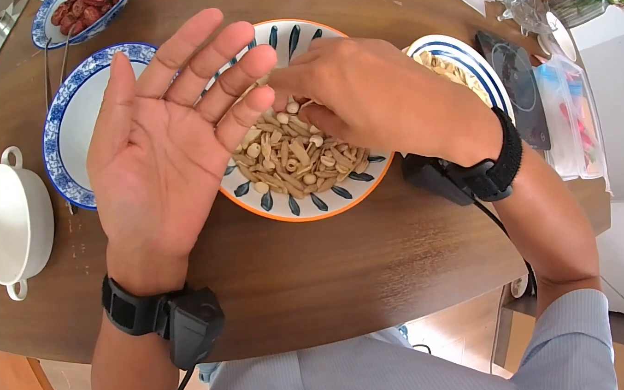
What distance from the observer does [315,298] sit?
0.861 ft

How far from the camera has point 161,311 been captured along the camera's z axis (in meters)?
0.16

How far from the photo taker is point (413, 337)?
1168 mm

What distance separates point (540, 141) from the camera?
1.268ft

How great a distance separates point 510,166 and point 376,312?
20.4 centimetres

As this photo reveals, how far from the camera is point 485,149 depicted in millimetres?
151

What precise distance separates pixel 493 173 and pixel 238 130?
0.17 metres

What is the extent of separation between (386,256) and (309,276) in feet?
0.28

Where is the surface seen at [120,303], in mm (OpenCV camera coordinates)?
(-130, 70, 147)

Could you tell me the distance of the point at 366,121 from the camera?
173 mm

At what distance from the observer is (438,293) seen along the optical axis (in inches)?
11.92

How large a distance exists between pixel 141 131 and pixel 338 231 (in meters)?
0.20

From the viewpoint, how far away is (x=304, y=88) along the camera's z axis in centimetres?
18.1

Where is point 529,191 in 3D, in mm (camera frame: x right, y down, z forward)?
(152, -5, 156)

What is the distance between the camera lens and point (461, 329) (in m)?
1.25

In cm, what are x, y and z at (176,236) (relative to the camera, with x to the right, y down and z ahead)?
(-8.6, 2.5, 16.2)
